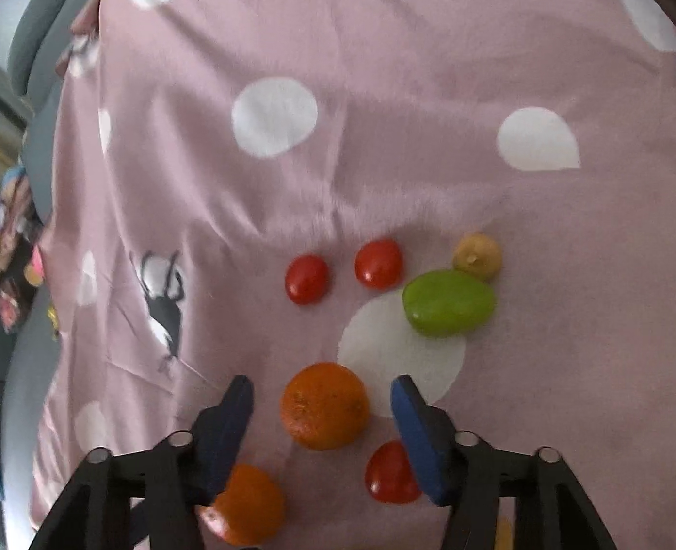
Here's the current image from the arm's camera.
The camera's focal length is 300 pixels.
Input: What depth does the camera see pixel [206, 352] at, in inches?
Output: 6.3 in.
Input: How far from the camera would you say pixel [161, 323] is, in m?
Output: 0.204 m.
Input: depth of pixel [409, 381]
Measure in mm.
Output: 105 mm.
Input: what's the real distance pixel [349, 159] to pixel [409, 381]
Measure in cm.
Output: 13.8 cm.
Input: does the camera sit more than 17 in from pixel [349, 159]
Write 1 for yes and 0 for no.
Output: 0
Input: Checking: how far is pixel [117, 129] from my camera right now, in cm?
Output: 19.9 cm.
